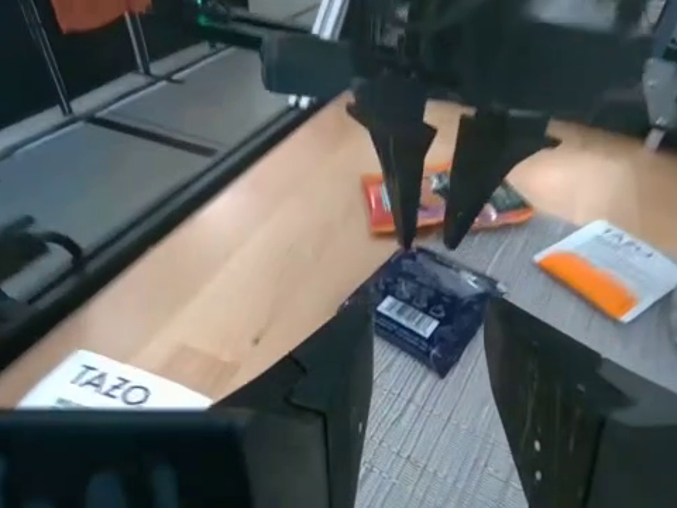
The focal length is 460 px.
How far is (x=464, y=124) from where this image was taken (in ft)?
0.75

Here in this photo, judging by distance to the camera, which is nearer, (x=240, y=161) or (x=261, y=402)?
(x=261, y=402)

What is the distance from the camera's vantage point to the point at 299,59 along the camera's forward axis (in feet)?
0.63

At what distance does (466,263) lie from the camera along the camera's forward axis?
10.89 inches

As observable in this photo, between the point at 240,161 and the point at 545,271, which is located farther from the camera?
the point at 240,161

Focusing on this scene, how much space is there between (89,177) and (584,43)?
1.96 metres

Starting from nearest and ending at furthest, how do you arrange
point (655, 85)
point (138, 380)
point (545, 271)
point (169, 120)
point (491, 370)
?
point (491, 370) → point (138, 380) → point (545, 271) → point (655, 85) → point (169, 120)

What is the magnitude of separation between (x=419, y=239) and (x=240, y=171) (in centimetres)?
14.7

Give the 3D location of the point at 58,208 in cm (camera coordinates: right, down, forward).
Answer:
(-95.2, -15.7, 165.1)

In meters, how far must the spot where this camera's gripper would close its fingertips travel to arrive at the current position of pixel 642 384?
0.05

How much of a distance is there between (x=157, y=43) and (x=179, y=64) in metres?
0.19

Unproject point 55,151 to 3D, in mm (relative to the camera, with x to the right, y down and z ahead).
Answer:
(-1130, -411, 1939)

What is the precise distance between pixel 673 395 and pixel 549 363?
1.8cm

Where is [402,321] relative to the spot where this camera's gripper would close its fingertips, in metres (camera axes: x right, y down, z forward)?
(0.012, 0.016, 0.124)

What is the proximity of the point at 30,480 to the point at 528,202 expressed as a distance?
1.081 feet

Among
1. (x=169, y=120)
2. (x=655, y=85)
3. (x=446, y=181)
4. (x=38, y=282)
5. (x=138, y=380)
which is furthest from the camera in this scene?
(x=169, y=120)

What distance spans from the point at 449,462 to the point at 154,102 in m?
2.46

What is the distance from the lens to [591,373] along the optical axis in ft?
0.22

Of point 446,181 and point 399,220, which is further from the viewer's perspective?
point 446,181

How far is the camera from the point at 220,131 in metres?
2.08

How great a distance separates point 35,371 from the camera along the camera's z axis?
211 millimetres

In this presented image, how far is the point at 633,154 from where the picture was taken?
1.311 ft

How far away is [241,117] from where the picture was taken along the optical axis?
2.21 metres

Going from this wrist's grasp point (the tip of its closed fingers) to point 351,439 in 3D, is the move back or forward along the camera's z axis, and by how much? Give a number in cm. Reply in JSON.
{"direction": "back", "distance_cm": 1.9}

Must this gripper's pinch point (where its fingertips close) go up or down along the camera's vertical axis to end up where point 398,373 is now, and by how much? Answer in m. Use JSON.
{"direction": "down", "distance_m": 0.038}

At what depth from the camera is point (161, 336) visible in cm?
22.8

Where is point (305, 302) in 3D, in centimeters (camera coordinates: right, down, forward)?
(-1.7, 2.6, 24.8)
